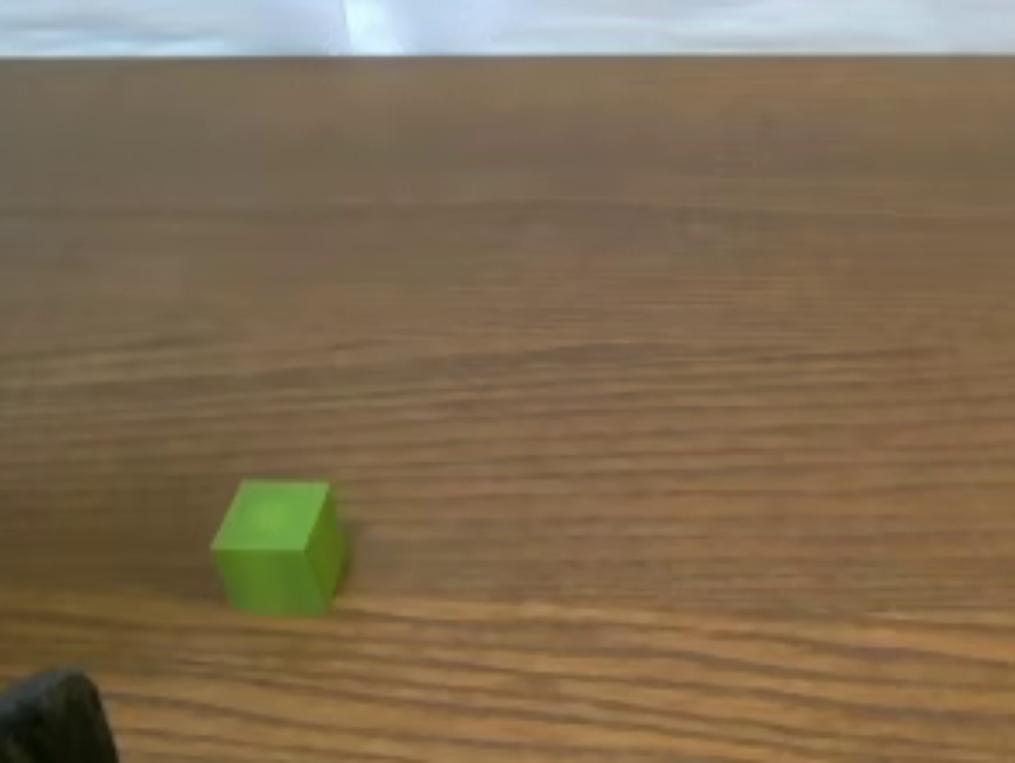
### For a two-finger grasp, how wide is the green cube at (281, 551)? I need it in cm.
3.6 centimetres.

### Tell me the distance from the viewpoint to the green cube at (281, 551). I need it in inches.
12.4 inches.

